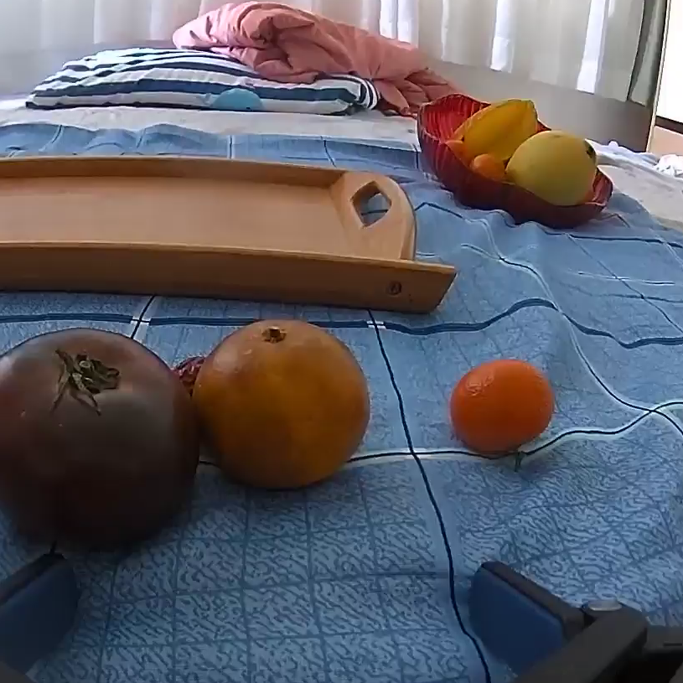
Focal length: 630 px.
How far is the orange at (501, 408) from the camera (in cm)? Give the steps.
Physical size ≈ 3.0 cm
Edge pixels: (501, 359), (501, 453)
Apparent size = 453 - 359 = 94 px
Distance from the camera = focal length · physical size / apparent size = 630 · 3.0 / 94 = 20.1 cm
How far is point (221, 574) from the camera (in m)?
0.150
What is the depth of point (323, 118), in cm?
104.1
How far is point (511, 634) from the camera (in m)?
0.107
